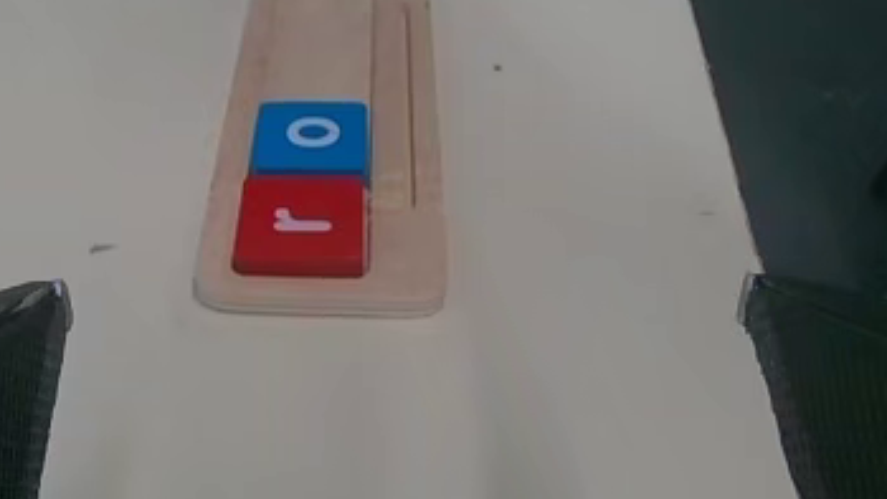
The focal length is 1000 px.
To grasp the red block at pixel (305, 226), the gripper must open about 34 mm.
The range from the camera to the red block at pixel (305, 226) is 261 mm.
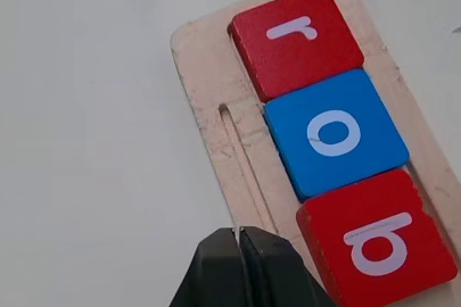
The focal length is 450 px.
To grasp the blue block at pixel (336, 135), the gripper must open about 31 mm.
The range from the camera to the blue block at pixel (336, 135) is 119 mm.
